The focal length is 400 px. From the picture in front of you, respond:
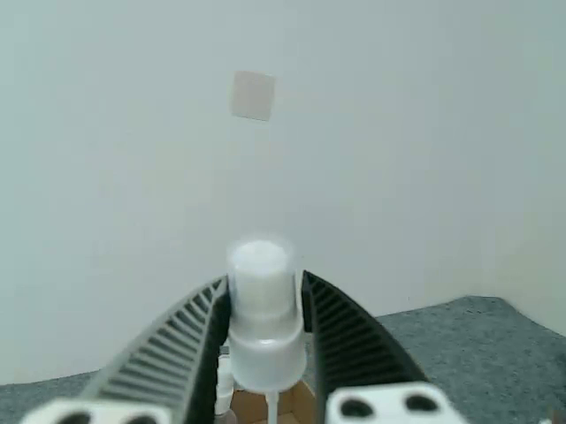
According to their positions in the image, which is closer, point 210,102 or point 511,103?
point 210,102

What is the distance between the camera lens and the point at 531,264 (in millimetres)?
756

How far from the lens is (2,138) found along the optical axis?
43.0cm

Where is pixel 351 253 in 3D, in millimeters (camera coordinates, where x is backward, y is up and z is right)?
(-675, -68, 117)

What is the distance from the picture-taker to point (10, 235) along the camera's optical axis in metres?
0.453

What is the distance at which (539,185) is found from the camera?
0.740 metres

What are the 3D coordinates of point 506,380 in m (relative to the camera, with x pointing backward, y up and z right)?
(-0.573, -0.240, 0.321)

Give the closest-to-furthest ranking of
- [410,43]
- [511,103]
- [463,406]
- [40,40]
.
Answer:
[40,40], [463,406], [410,43], [511,103]

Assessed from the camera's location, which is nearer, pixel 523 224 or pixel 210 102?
pixel 210 102

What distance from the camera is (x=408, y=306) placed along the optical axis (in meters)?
0.765

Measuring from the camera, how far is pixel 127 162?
49.1 centimetres

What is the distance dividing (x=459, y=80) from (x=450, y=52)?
52 mm

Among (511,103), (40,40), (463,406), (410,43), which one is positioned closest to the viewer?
(40,40)

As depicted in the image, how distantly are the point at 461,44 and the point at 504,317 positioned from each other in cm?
51.2

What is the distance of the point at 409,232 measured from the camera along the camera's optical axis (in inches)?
28.50

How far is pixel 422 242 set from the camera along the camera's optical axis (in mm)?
744

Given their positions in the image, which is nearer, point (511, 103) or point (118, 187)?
point (118, 187)

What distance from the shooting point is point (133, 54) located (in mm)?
468

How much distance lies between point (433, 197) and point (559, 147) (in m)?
0.226

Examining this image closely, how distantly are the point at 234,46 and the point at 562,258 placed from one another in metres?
0.653

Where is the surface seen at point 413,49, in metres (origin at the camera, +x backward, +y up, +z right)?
(-0.641, 0.263, 0.210)

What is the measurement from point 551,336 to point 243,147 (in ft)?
2.085

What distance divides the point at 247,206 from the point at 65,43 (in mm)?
290
